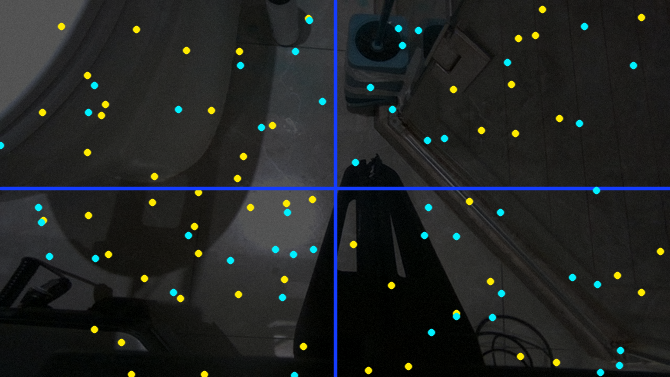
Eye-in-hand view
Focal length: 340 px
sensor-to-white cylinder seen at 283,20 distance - 0.665 m
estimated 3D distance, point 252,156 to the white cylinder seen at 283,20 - 0.276 m
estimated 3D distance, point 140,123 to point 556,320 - 0.749 m
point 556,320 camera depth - 0.618 m
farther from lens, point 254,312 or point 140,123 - Point 254,312
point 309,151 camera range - 0.681 m
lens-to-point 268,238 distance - 0.641 m
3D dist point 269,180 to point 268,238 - 0.114 m
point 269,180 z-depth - 0.665 m
